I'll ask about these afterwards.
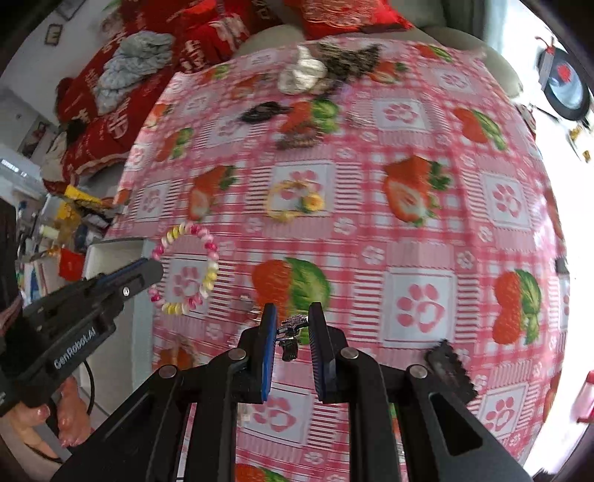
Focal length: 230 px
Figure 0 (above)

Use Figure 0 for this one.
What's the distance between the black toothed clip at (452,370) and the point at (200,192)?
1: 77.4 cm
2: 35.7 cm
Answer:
2: 35.7 cm
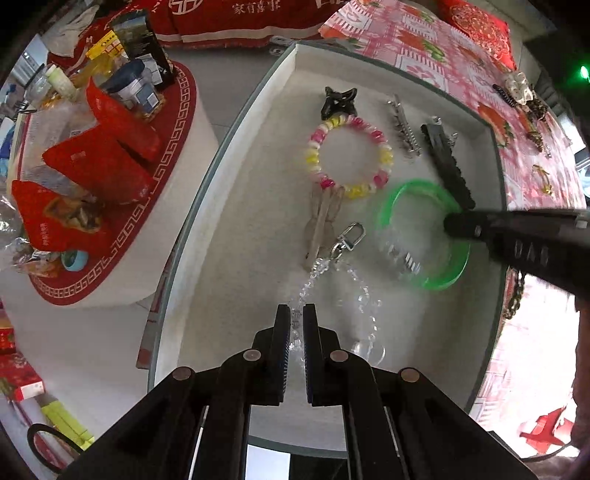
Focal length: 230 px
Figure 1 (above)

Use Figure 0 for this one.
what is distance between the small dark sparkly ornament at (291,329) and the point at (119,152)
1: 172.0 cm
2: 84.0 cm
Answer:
1: 172.0 cm
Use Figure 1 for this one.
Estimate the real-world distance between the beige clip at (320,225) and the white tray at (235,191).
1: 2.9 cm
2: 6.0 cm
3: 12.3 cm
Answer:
2: 6.0 cm
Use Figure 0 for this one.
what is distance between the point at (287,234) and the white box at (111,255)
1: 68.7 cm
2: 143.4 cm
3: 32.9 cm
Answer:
3: 32.9 cm
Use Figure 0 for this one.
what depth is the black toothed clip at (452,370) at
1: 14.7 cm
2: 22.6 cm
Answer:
1: 14.7 cm
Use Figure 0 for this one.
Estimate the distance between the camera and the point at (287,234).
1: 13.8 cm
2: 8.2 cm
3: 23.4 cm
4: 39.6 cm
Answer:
3: 23.4 cm
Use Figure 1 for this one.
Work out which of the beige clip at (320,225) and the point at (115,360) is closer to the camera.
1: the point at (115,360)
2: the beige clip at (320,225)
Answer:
2: the beige clip at (320,225)
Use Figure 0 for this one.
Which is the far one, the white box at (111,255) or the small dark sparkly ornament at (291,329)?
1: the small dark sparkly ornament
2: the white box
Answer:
2: the white box
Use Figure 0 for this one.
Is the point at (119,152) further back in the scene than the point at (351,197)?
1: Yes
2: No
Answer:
1: Yes
